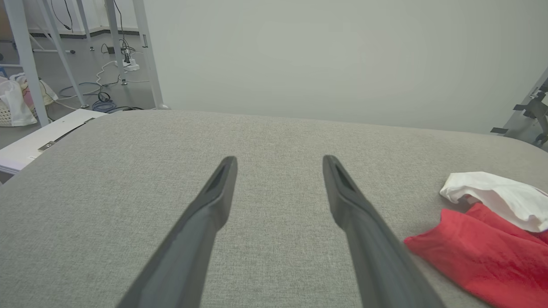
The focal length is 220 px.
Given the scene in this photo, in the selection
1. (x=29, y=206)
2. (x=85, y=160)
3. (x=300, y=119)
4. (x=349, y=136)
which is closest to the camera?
(x=29, y=206)

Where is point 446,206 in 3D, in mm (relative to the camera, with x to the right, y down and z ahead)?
(234, 71, 292)

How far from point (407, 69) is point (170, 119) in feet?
2.152

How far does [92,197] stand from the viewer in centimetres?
25.5

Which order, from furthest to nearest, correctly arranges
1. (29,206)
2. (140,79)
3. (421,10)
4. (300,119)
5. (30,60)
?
(140,79), (30,60), (421,10), (300,119), (29,206)

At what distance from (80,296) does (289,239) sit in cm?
19.5

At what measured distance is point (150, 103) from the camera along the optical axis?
4.122 ft

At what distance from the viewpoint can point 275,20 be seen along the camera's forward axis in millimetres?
554

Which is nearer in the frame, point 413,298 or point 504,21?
point 413,298

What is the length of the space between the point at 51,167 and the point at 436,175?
582 millimetres

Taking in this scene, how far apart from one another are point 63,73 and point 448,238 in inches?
89.22

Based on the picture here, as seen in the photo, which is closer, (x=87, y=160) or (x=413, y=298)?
(x=413, y=298)

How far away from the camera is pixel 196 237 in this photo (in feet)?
0.223

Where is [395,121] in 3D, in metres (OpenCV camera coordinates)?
(0.413, -0.110, 0.733)

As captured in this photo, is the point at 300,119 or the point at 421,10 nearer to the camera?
the point at 300,119

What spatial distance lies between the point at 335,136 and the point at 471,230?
0.788ft

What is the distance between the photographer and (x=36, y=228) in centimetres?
21.9

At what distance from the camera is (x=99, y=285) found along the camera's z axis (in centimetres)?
18.6

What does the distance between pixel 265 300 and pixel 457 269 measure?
0.188 m

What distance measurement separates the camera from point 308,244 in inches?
9.20

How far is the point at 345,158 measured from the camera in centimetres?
35.4

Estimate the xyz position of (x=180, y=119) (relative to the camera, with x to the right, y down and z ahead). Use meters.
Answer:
(-0.185, -0.070, 0.427)

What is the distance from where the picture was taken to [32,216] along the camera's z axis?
0.230 metres
